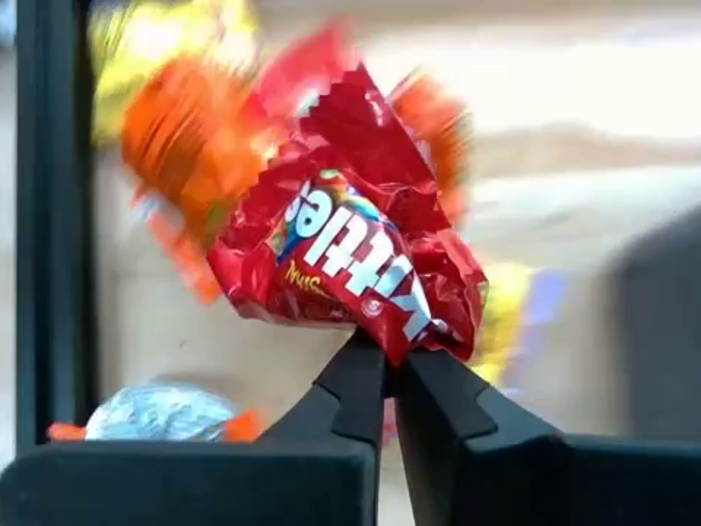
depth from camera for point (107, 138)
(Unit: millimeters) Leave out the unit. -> 184
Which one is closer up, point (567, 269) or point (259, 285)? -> point (259, 285)
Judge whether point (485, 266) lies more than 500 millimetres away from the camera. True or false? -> false
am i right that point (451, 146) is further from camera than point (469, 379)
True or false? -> true
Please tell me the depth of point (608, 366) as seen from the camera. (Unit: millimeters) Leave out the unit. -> 188
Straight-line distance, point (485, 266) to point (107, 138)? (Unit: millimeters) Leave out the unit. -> 159
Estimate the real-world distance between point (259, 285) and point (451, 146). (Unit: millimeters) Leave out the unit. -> 121
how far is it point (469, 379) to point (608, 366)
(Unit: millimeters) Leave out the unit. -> 141
